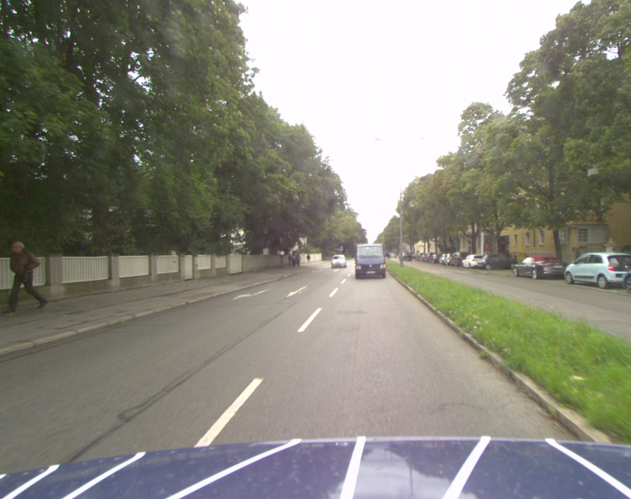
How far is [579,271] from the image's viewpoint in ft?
51.5

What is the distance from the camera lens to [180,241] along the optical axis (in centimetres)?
2562

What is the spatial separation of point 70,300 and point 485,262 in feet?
95.4

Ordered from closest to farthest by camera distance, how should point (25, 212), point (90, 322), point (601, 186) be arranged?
point (90, 322), point (25, 212), point (601, 186)

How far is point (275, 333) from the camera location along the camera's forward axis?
817 cm

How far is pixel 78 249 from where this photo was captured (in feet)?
56.3

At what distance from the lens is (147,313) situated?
12.1 m

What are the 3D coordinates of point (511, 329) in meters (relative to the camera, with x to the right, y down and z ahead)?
(3.19, 1.29, 5.59)

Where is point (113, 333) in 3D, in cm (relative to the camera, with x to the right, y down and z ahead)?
(-466, 199, 940)

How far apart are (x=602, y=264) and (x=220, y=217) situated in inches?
850

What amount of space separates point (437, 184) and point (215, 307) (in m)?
32.2

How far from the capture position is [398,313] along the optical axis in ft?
32.2

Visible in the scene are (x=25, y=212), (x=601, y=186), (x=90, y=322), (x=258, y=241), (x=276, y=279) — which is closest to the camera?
(x=90, y=322)

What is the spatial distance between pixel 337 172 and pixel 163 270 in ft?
72.6

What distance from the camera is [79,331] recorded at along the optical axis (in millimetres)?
9453

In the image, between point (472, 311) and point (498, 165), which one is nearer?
point (472, 311)

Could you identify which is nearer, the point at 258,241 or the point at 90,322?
the point at 90,322

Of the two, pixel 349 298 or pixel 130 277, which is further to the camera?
pixel 130 277

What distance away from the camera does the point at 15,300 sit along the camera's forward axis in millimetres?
10923

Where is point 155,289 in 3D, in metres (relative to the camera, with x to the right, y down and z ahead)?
(-7.06, 1.83, 17.81)

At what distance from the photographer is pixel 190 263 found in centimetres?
2276

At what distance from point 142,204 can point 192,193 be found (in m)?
3.66

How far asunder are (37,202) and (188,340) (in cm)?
798
